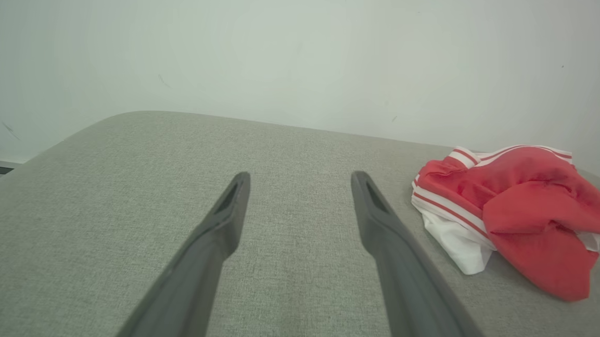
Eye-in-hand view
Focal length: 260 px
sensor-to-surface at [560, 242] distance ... 20.8 centimeters
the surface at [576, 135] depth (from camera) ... 68.2 centimeters
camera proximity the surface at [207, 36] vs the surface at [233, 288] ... The surface at [233, 288]
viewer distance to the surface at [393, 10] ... 54.5 centimeters
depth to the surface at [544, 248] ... 20.9 centimeters
